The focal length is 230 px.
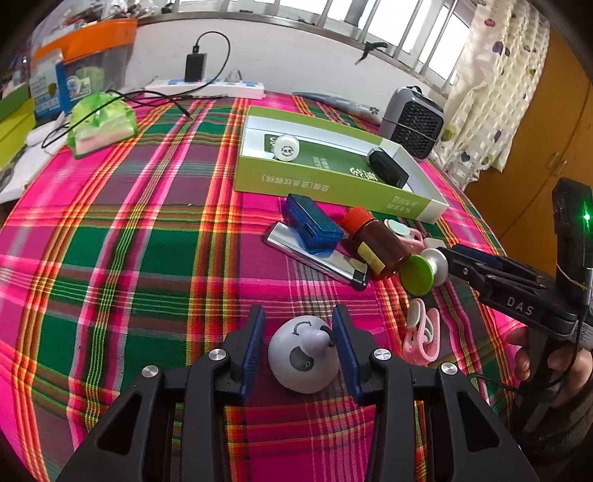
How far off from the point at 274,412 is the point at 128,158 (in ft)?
0.87

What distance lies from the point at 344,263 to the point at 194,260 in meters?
0.10

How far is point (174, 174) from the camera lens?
0.18 m

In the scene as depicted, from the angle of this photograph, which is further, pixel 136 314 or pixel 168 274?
pixel 168 274

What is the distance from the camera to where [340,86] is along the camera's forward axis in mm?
571

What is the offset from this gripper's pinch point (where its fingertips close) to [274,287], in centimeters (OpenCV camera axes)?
(-1.3, -1.3, 1.2)

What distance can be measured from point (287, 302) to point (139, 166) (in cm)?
19.7

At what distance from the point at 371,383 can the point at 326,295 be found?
84mm

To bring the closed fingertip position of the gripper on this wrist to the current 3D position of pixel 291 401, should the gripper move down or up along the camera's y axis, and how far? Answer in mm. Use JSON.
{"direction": "down", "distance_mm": 43}

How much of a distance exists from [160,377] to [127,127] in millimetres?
284

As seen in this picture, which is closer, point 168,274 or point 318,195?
point 168,274

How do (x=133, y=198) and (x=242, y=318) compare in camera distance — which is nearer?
(x=242, y=318)

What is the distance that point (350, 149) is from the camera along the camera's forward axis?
1.015 feet

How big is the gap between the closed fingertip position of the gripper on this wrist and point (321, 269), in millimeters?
38

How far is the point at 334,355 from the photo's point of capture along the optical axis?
4.24 inches

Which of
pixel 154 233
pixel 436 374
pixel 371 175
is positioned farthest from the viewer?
pixel 371 175

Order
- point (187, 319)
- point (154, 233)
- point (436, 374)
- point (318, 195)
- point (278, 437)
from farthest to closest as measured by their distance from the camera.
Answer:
point (318, 195) → point (154, 233) → point (187, 319) → point (278, 437) → point (436, 374)

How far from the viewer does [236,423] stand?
3.42 inches

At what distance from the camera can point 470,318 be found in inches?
6.77

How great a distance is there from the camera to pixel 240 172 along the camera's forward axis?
172mm

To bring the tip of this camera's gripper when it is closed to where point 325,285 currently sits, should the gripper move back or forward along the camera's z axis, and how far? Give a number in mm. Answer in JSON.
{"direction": "forward", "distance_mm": 23}

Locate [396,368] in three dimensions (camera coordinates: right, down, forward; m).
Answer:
(0.035, 0.041, 0.068)

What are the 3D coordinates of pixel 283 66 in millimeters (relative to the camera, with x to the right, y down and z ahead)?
(-34, -533, 494)

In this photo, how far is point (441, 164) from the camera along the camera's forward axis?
61.6cm

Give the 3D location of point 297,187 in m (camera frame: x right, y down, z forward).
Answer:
(0.002, -0.056, 0.191)

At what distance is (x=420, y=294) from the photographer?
6.23 inches

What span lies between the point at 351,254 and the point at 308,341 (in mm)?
87
